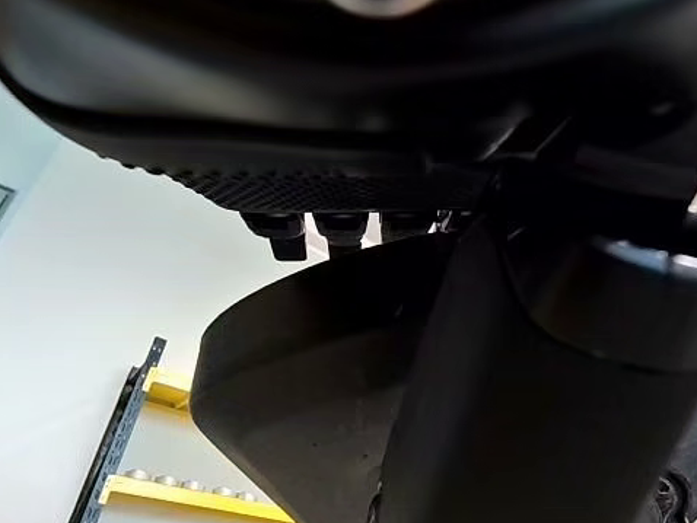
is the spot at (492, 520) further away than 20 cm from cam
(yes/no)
no
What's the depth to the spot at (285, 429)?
approximately 11.7 cm
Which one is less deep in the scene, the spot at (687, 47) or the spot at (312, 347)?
the spot at (687, 47)
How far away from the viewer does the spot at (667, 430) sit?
approximately 6.1 cm
